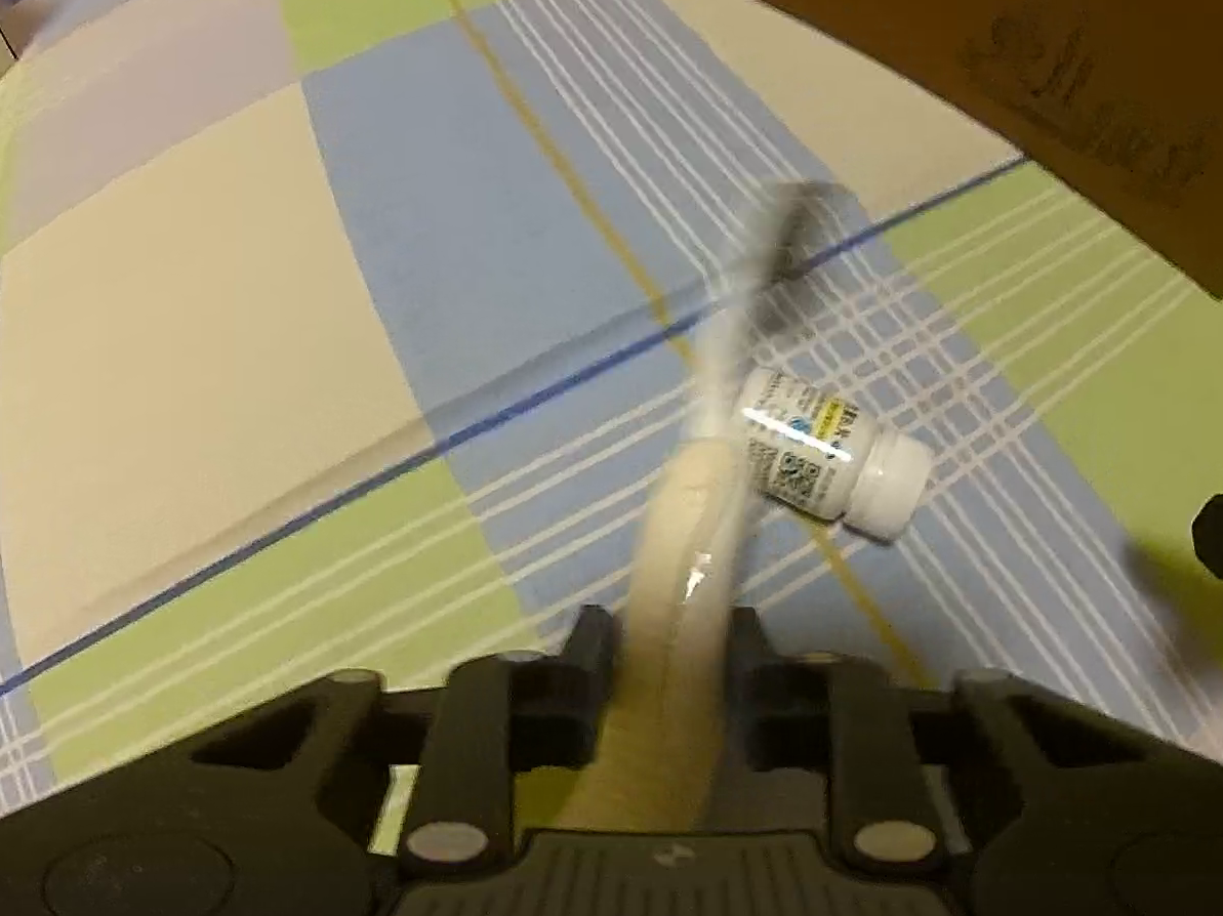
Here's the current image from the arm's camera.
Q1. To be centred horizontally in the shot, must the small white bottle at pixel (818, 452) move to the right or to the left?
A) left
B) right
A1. A

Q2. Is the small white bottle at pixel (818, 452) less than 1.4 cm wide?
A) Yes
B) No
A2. B

